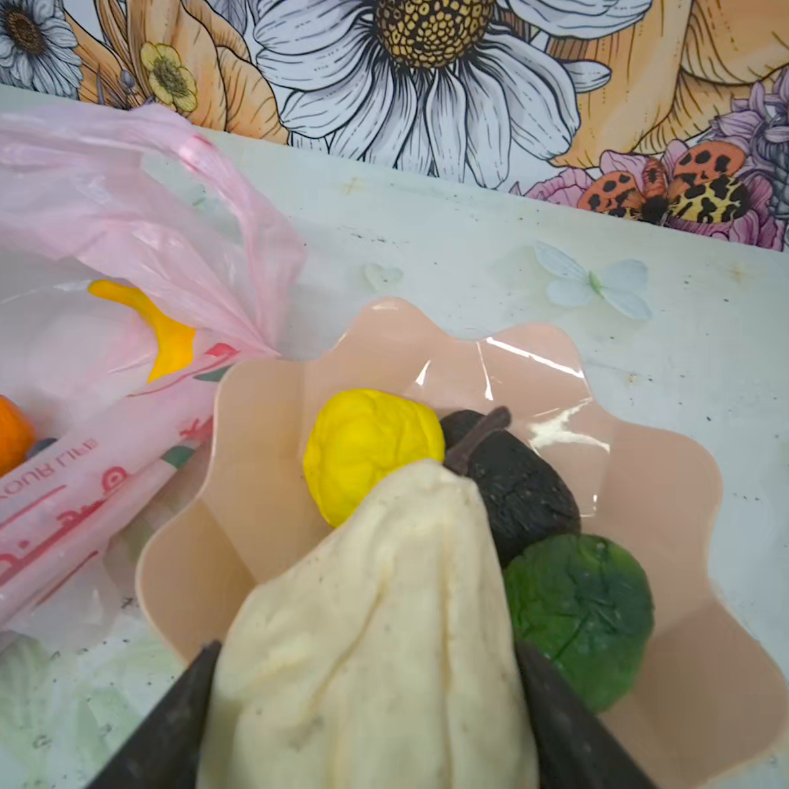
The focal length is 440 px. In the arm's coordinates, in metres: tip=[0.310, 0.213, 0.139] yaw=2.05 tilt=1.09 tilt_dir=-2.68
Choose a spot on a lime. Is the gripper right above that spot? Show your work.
Lime: pixel (576, 601)
Spot straight below the gripper: (363, 671)
Error right in the image ≈ 0.083 m
Error up in the image ≈ 0.030 m
Image right, in the arm's axes = (cos(yaw), sin(yaw)) = (cos(2.05), sin(2.05)) = (-0.461, 0.887)
Image up, in the arm's axes = (-sin(yaw), cos(yaw)) = (-0.887, -0.461)
Move = error right × image right + error up × image up = 0.083 × (-0.461, 0.887) + 0.030 × (-0.887, -0.461) = (-0.065, 0.060) m
Goal = tip + move = (0.310, 0.213) + (-0.065, 0.060) = (0.245, 0.273) m
Distance to move = √((-0.065)² + 0.060²) = 0.088 m
Lined up (within 0.02 m)? 0.088 ≥ 0.02, so no
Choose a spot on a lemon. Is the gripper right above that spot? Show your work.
Lemon: pixel (369, 450)
Spot straight below the gripper: (363, 671)
Error right in the image ≈ 0.005 m
Error up in the image ≈ 0.089 m
Image right, in the arm's axes = (cos(yaw), sin(yaw)) = (cos(2.05), sin(2.05)) = (-0.461, 0.887)
Image up, in the arm's axes = (-sin(yaw), cos(yaw)) = (-0.887, -0.461)
Move = error right × image right + error up × image up = 0.005 × (-0.461, 0.887) + 0.089 × (-0.887, -0.461) = (-0.081, -0.037) m
Goal = tip + move = (0.310, 0.213) + (-0.081, -0.037) = (0.229, 0.176) m
Distance to move = √((-0.081)² + (-0.037)²) = 0.089 m
Lined up (within 0.02 m)? 0.089 ≥ 0.02, so no
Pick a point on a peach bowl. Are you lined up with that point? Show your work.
Peach bowl: pixel (706, 477)
Spot straight below the gripper: (363, 671)
Error right in the image ≈ 0.163 m
Error up in the image ≈ 0.083 m
Image right, in the arm's axes = (cos(yaw), sin(yaw)) = (cos(2.05), sin(2.05)) = (-0.461, 0.887)
Image up, in the arm's axes = (-sin(yaw), cos(yaw)) = (-0.887, -0.461)
Move = error right × image right + error up × image up = 0.163 × (-0.461, 0.887) + 0.083 × (-0.887, -0.461) = (-0.149, 0.106) m
Goal = tip + move = (0.310, 0.213) + (-0.149, 0.106) = (0.161, 0.319) m
Distance to move = √((-0.149)² + 0.106²) = 0.183 m
Lined up (within 0.02 m)? 0.183 ≥ 0.02, so no
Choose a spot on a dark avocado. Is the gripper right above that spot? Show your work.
Dark avocado: pixel (523, 484)
Spot straight below the gripper: (363, 671)
Error right in the image ≈ 0.078 m
Error up in the image ≈ 0.082 m
Image right, in the arm's axes = (cos(yaw), sin(yaw)) = (cos(2.05), sin(2.05)) = (-0.461, 0.887)
Image up, in the arm's axes = (-sin(yaw), cos(yaw)) = (-0.887, -0.461)
Move = error right × image right + error up × image up = 0.078 × (-0.461, 0.887) + 0.082 × (-0.887, -0.461) = (-0.109, 0.031) m
Goal = tip + move = (0.310, 0.213) + (-0.109, 0.031) = (0.201, 0.244) m
Distance to move = √((-0.109)² + 0.031²) = 0.113 m
Lined up (within 0.02 m)? 0.113 ≥ 0.02, so no
